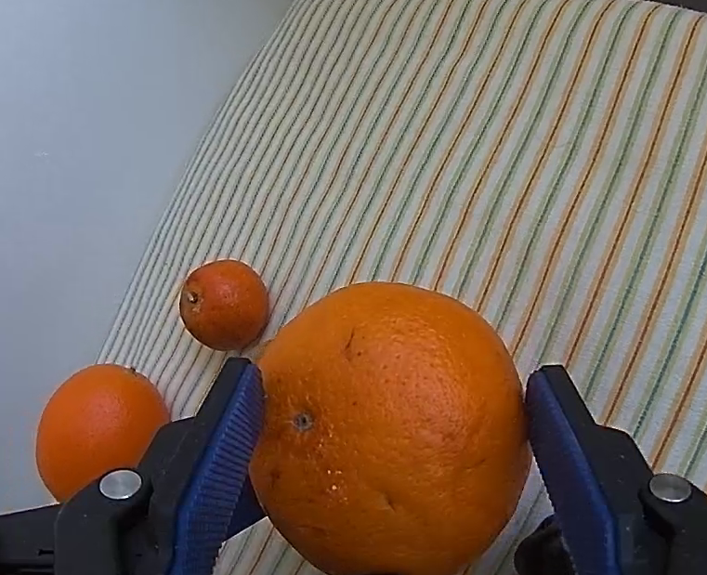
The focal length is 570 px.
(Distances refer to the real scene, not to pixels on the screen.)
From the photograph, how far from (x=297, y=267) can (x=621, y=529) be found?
0.623 ft

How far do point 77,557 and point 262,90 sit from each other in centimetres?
27.7

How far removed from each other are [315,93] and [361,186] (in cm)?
7.1

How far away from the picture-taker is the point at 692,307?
0.456ft

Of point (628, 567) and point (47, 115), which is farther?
point (47, 115)

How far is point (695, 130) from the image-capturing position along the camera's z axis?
148mm

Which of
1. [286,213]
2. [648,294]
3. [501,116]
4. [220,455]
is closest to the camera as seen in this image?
[220,455]

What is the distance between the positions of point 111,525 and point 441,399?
6.5cm

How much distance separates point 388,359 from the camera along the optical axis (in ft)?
0.372

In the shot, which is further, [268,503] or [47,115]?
[47,115]

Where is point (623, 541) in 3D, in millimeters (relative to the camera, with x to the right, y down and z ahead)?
(36, 36, 68)

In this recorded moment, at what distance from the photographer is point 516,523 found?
15.5 cm

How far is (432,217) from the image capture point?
20.4 centimetres

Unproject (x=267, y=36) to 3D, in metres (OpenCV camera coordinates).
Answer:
(-0.055, -0.153, 0.326)

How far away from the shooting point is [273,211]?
0.866 ft

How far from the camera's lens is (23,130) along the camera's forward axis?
256mm

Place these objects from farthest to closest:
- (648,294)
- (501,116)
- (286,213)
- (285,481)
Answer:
(286,213) > (501,116) > (648,294) > (285,481)

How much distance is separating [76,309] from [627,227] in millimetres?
297

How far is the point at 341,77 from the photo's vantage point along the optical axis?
262mm

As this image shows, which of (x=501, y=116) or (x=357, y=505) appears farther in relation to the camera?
(x=501, y=116)

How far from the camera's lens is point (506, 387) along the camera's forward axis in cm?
11.7

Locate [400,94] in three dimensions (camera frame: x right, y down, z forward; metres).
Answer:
(0.020, -0.082, 0.234)

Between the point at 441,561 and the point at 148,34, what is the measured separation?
29.1 cm
